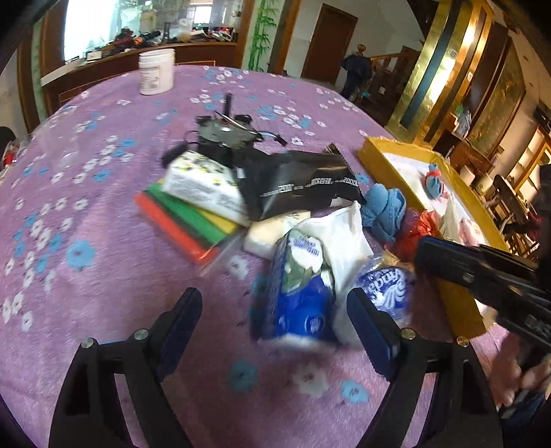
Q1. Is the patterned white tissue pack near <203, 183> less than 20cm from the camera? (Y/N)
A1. Y

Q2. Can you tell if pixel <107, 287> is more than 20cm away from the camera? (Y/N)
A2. N

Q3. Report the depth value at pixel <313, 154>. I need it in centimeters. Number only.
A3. 16.9

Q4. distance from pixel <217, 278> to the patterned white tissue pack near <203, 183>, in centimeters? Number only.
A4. 6.9

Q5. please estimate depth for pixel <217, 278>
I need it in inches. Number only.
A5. 5.9

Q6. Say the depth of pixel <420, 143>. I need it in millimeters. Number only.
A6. 1665

